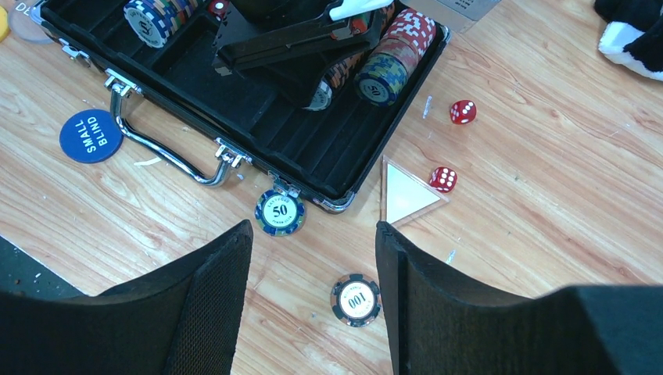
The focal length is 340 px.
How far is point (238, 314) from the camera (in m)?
0.12
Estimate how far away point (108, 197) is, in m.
0.27
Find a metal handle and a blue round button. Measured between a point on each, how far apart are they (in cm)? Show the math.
Metal handle: at (120, 87), depth ≈ 25.9 cm
Blue round button: at (91, 134), depth ≈ 27.4 cm
Gap across the image ≈ 4.8 cm
Depth gap = 27.4 - 25.9 = 1.5 cm
Straight-line distance = √(gap across the image² + depth gap²) = √(4.8² + 1.5²) = 5.0 cm
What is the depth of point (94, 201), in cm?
26.4
